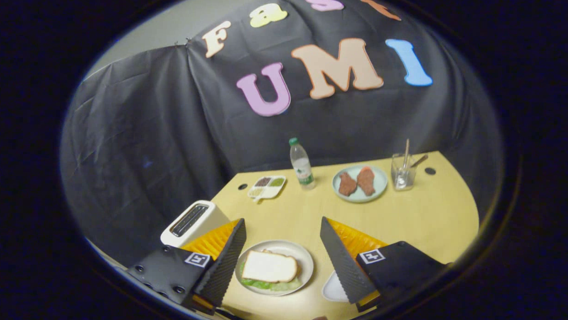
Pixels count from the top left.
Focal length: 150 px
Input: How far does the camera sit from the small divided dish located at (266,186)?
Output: about 66 centimeters
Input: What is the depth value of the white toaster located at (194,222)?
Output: about 32 centimeters
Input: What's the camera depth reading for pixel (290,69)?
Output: about 57 centimeters
